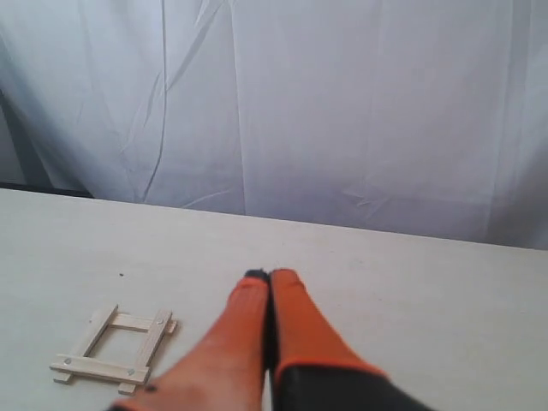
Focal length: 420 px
depth to the spot at (28, 172):
104 cm
the spot at (512, 108) vs the spot at (291, 391) nearer camera:
the spot at (291, 391)
depth at the spot at (24, 225):
73 cm
